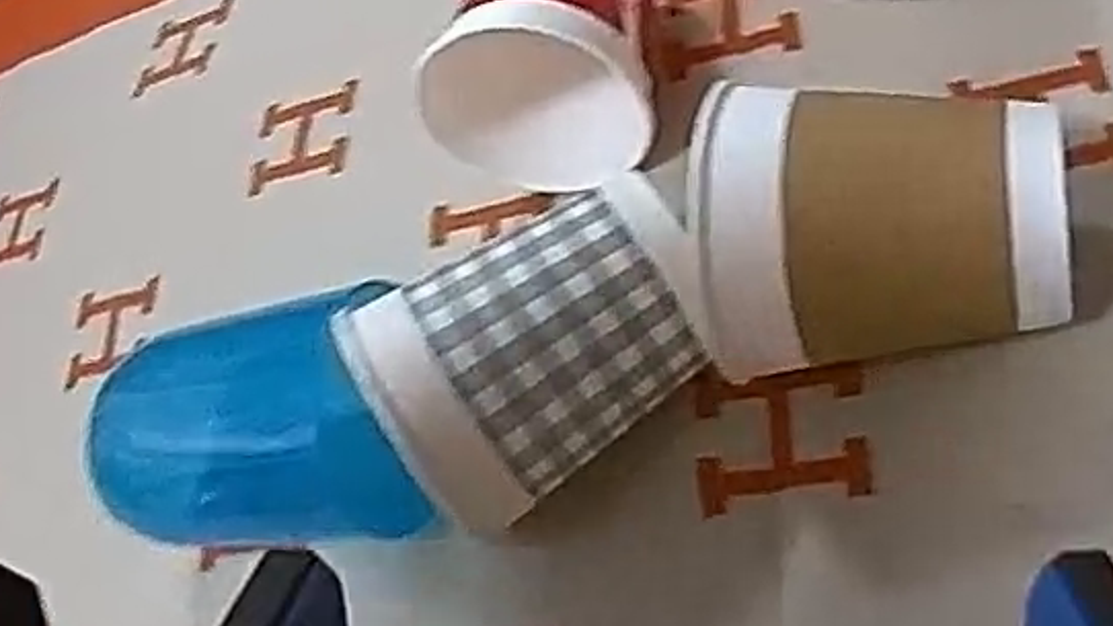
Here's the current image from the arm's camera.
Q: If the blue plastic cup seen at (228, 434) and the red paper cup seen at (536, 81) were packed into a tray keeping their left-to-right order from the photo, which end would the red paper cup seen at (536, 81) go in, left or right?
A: Right
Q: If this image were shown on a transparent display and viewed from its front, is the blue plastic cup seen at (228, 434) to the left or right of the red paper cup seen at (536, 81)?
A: Left
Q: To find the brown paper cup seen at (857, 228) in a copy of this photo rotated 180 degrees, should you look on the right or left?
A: Left
